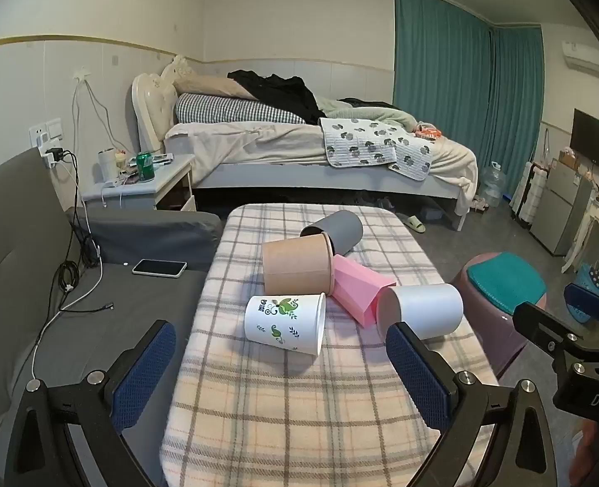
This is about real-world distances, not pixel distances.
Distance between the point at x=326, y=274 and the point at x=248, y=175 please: 1.1 m
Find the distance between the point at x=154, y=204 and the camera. 0.8 m
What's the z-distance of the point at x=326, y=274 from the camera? 0.3 m
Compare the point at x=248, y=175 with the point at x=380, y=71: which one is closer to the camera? the point at x=248, y=175
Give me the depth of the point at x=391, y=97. 2.5 m
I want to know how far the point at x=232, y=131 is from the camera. 1.3 m
